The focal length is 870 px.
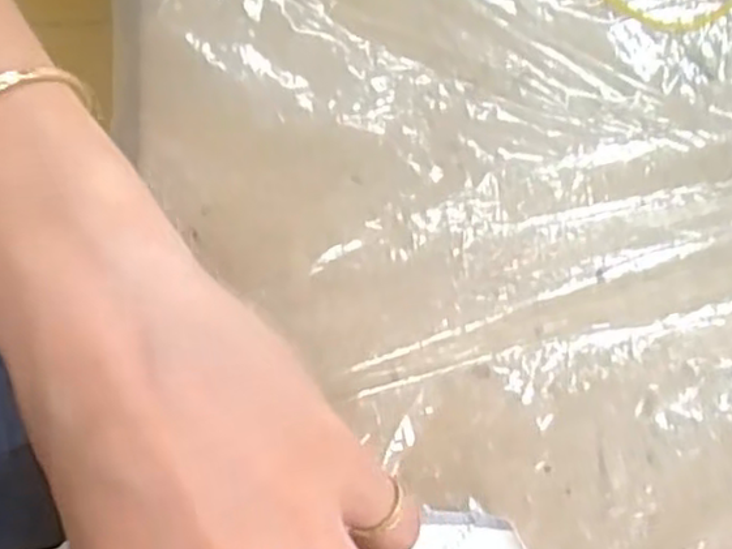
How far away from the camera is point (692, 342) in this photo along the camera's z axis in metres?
0.270

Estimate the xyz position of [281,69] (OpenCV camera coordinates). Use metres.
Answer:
(-0.028, -0.068, 0.287)

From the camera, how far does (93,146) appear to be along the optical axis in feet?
0.670

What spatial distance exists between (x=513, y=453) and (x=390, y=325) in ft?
0.173

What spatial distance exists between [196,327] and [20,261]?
4.1 centimetres

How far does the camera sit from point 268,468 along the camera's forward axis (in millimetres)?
190

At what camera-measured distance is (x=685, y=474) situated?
0.256 m

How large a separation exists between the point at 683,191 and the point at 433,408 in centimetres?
10.8

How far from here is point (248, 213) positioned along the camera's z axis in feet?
0.904

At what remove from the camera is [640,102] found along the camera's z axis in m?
0.289

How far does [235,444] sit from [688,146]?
18.3 cm

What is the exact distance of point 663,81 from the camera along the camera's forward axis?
0.291 meters

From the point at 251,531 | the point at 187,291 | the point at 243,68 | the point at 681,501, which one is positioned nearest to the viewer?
the point at 251,531

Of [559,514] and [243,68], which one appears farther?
[243,68]

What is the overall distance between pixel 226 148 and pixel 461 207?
78 millimetres

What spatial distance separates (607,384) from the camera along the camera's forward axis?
265mm

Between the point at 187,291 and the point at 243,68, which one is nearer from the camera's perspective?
the point at 187,291

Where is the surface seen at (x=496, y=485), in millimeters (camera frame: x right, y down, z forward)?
(39, 63, 261)

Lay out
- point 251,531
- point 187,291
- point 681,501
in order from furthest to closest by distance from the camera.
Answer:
point 681,501
point 187,291
point 251,531

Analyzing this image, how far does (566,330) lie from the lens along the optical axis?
0.883 ft

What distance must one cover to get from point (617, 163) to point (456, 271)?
66 mm

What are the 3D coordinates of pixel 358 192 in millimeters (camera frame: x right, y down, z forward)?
(-3, -26, 279)
